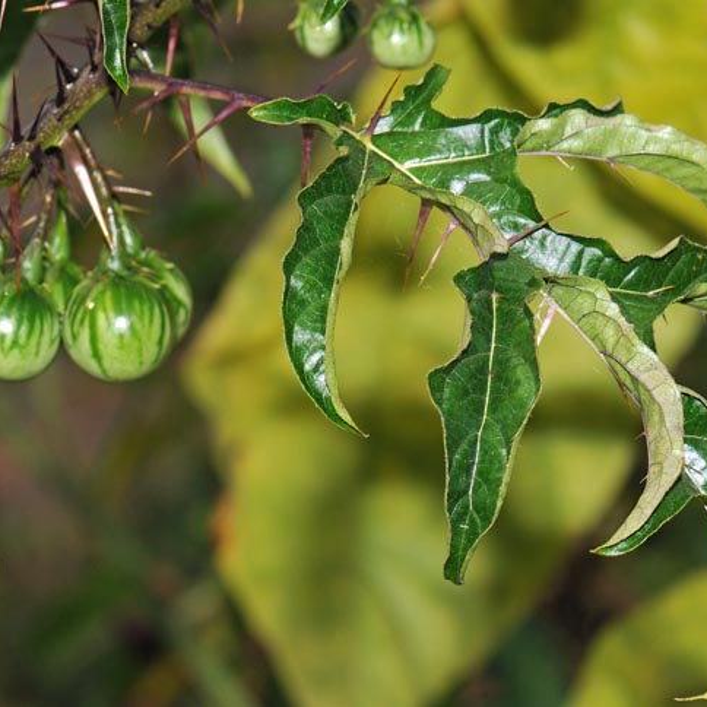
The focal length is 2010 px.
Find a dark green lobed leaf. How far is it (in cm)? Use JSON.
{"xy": [487, 398], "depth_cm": 24.6}
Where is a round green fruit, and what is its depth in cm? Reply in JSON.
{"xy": [117, 326], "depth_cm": 28.5}
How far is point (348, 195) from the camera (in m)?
0.257
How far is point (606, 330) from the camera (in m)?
0.252
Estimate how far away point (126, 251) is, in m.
0.295
